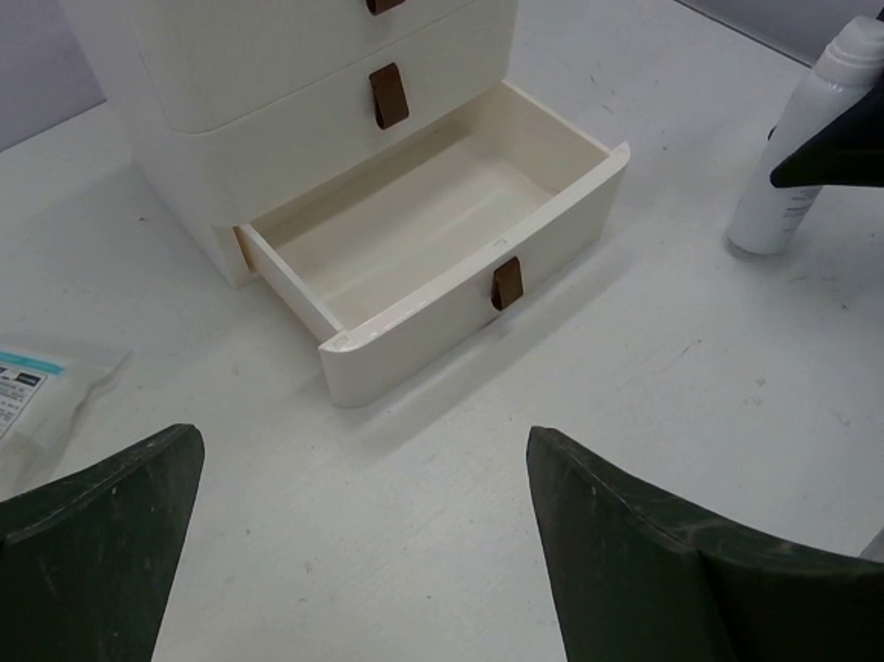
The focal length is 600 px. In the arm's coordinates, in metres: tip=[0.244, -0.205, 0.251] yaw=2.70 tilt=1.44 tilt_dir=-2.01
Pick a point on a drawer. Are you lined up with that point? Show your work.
Drawer: pixel (399, 259)
Spot straight below the gripper: (385, 614)
Offset right in the picture ≈ 0.011 m
Offset up in the picture ≈ 0.264 m
Picture right, in the arm's axes = (cos(yaw), sin(yaw)) = (cos(2.70), sin(2.70)) = (-0.904, 0.427)
Picture up, in the arm's axes = (-sin(yaw), cos(yaw)) = (-0.427, -0.904)
Move = offset right × picture right + offset up × picture up = 0.011 × (-0.904, 0.427) + 0.264 × (-0.427, -0.904) = (-0.123, -0.234) m
Target = tip + move = (0.244, -0.205) + (-0.123, -0.234) = (0.121, -0.439) m
Length of the move = √((-0.123)² + (-0.234)²) = 0.264 m
Lined up (within 0.02 m)? 0.264 ≥ 0.02, so no
